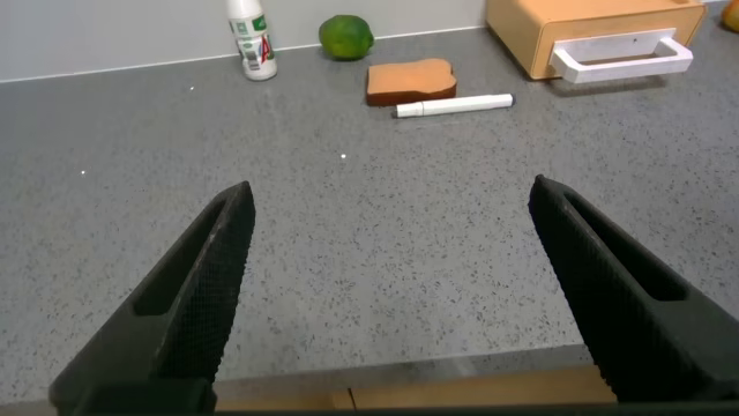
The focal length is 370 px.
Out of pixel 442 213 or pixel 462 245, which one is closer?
pixel 462 245

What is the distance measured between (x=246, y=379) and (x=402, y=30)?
1.936 feet

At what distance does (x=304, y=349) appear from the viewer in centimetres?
27.0

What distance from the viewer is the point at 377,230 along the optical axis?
342 mm

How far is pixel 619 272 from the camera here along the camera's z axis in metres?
0.08

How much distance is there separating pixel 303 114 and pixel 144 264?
0.856 feet

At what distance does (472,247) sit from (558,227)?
221 millimetres

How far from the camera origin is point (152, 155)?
45.8 centimetres

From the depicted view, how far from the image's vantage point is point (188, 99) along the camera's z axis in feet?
1.81

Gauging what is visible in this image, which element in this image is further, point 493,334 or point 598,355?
point 493,334

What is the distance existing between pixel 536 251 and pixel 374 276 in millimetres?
137

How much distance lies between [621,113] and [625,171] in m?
0.11

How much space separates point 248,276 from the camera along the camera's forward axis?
1.045 ft

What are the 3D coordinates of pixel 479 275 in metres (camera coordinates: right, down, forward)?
(0.095, 0.056, 0.300)

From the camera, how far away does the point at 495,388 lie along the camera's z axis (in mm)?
258

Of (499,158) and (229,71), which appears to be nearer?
(499,158)

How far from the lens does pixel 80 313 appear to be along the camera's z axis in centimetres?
30.7

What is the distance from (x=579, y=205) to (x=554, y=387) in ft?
0.70

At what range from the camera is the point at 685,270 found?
287mm

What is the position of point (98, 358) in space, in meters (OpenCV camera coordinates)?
(-0.045, 0.026, 0.063)

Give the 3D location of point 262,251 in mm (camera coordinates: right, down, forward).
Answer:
(-90, 40, 337)

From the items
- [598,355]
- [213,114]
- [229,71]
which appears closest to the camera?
[598,355]

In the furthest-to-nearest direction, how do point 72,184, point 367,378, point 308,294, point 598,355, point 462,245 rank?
1. point 72,184
2. point 462,245
3. point 308,294
4. point 367,378
5. point 598,355
